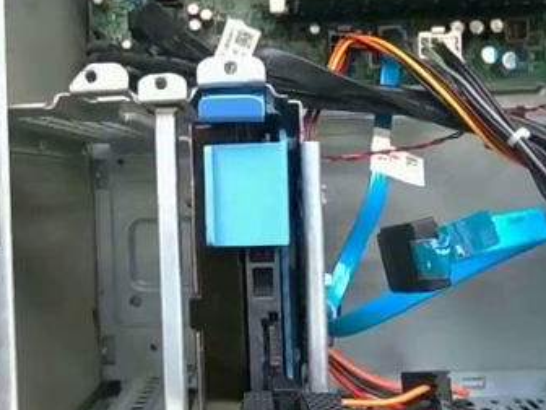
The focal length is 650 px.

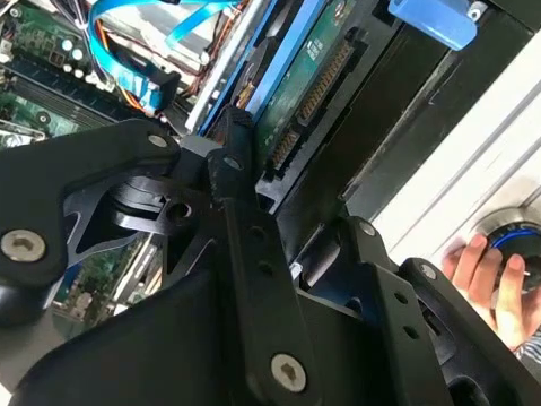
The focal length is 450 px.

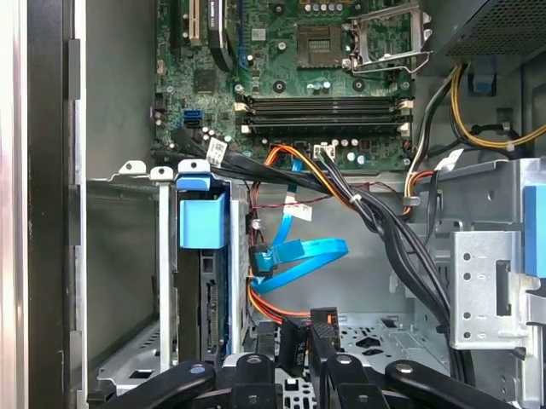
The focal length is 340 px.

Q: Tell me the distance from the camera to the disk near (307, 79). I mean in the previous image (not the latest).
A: I'd say 12.1 cm.
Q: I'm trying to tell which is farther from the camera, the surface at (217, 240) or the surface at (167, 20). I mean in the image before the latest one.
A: the surface at (167, 20)
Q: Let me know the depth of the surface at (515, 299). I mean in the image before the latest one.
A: Depth: 41.6 cm.
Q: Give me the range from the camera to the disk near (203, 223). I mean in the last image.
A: It's roughly 18.3 cm from the lens.
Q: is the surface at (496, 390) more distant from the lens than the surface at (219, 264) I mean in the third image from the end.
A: Yes
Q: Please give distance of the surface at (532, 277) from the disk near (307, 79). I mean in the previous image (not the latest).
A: 39.7 cm
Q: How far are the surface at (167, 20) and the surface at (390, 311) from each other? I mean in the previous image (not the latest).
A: Around 31.2 cm, point to point.
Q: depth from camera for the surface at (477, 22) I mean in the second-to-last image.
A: The camera is 18.6 cm from the surface at (477, 22).
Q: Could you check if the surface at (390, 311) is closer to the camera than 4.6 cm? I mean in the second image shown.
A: No
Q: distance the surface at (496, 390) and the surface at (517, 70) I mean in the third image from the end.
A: approx 15.3 cm
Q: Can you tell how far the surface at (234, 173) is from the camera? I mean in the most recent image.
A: 26.3 cm, roughly.
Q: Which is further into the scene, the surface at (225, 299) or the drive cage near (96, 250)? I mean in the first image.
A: The drive cage near (96, 250) lies farther out.
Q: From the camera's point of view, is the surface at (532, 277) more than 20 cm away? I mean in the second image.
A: Yes
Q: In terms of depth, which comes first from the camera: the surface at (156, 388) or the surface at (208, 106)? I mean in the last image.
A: Should be the surface at (156, 388).
